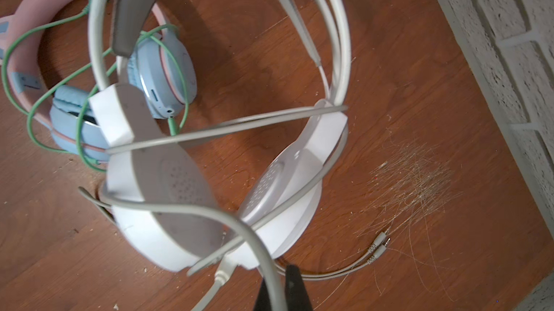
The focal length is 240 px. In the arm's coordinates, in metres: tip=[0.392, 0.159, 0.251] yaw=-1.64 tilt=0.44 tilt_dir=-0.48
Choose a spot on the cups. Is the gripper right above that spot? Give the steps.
Cups: pixel (158, 192)
Going straight down, the gripper lands at: (259, 214)
Offset right in the image ≈ -0.063 m
Offset up in the image ≈ 0.016 m
Image right, in the arm's axes = (cos(yaw), sin(yaw)) = (cos(-1.64), sin(-1.64)) = (-0.069, -0.998)
Image up, in the arm's axes = (-sin(yaw), cos(yaw)) = (0.998, -0.069)
Move = offset right * image right + offset up * image up = -0.063 * (-0.069, -0.998) + 0.016 * (0.998, -0.069) = (0.020, 0.062) m
New position = tip + move = (0.392, 0.159) + (0.020, 0.062) = (0.412, 0.221) m
Distance to move = sqrt(0.020^2 + 0.062^2) = 0.065 m
Lined up (within 0.02 m)? 0.065 >= 0.02, so no
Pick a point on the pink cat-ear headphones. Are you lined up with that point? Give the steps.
Pink cat-ear headphones: pixel (158, 72)
Going straight down, the gripper lands at: (259, 214)
Offset right in the image ≈ -0.085 m
Offset up in the image ≈ 0.102 m
Image right, in the arm's axes = (cos(yaw), sin(yaw)) = (cos(-1.64), sin(-1.64)) = (-0.069, -0.998)
Image up, in the arm's axes = (-sin(yaw), cos(yaw)) = (0.998, -0.069)
Move = offset right * image right + offset up * image up = -0.085 * (-0.069, -0.998) + 0.102 * (0.998, -0.069) = (0.108, 0.078) m
New position = tip + move = (0.392, 0.159) + (0.108, 0.078) = (0.500, 0.237) m
Distance to move = sqrt(0.108^2 + 0.078^2) = 0.133 m
Lined up (within 0.02 m)? 0.133 >= 0.02, so no
